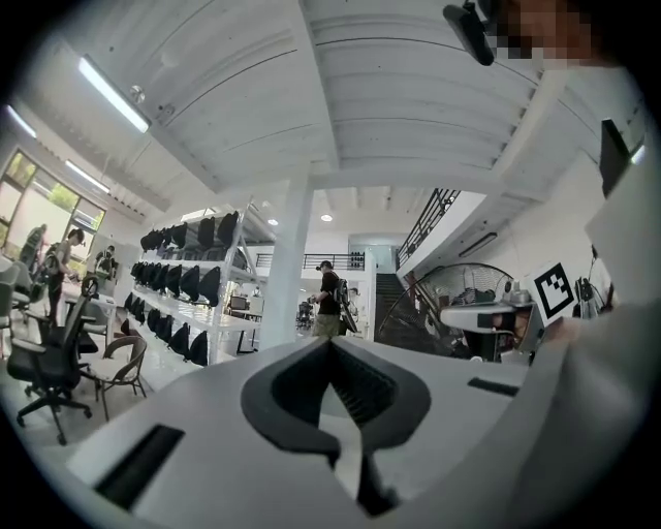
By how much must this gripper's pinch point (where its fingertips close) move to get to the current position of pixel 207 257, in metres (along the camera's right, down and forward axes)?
(-1.043, -0.085, 1.024)

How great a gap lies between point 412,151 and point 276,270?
6.178 ft

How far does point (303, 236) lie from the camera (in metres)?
1.55

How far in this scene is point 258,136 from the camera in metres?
1.33

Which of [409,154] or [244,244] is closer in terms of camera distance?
[244,244]

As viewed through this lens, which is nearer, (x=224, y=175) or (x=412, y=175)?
(x=412, y=175)

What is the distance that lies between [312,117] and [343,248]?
644.4 centimetres

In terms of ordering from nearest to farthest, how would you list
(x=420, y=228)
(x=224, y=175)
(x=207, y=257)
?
(x=207, y=257)
(x=224, y=175)
(x=420, y=228)

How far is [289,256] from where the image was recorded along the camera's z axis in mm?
1335

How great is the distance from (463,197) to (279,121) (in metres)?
2.78

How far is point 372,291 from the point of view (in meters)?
2.93

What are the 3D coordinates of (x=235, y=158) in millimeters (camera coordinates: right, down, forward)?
(-1163, -1300, 1581)

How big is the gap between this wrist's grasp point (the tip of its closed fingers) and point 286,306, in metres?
1.21

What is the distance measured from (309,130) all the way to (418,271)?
5.17 meters

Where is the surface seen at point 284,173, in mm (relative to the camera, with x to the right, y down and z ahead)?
(-539, -1093, 1732)

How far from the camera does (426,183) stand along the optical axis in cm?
148.9

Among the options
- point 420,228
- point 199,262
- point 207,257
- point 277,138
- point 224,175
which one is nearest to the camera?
point 199,262

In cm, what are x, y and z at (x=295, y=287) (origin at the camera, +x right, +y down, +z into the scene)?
(-29.7, 24.1, 139.5)

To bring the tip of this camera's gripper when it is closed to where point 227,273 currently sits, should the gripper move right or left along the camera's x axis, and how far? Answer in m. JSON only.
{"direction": "left", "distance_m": 0.653}

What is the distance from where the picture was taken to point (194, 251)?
1.22 metres

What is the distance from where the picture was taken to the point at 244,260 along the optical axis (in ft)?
4.23

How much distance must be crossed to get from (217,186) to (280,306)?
6.934 ft

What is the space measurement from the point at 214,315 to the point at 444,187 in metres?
2.47

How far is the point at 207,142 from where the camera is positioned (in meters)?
1.28

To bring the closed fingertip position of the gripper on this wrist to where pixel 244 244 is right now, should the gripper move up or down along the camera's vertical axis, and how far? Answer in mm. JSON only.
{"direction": "up", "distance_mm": 179}

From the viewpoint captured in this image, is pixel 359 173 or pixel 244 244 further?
pixel 359 173

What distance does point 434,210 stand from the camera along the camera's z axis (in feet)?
11.09
